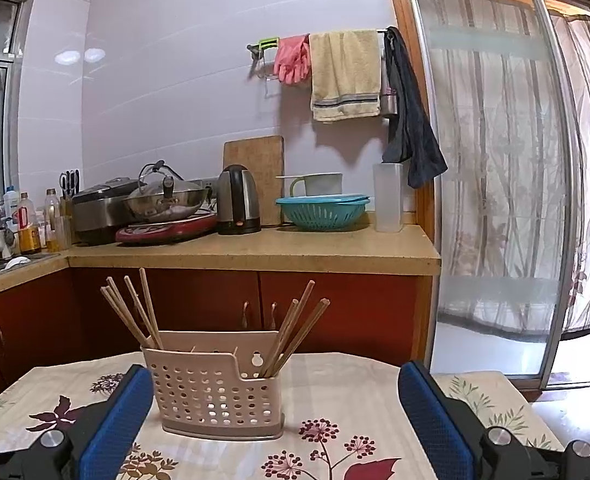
| more distant: the point at (381, 95) or the point at (74, 118) | the point at (74, 118) |
| additional distance the point at (59, 118) beyond the point at (306, 353) | 70.3 centimeters |
| sensor-to-point at (335, 226) distance | 102.6 centimeters |
| the point at (61, 244) distance from viewpoint | 108.1 centimeters |
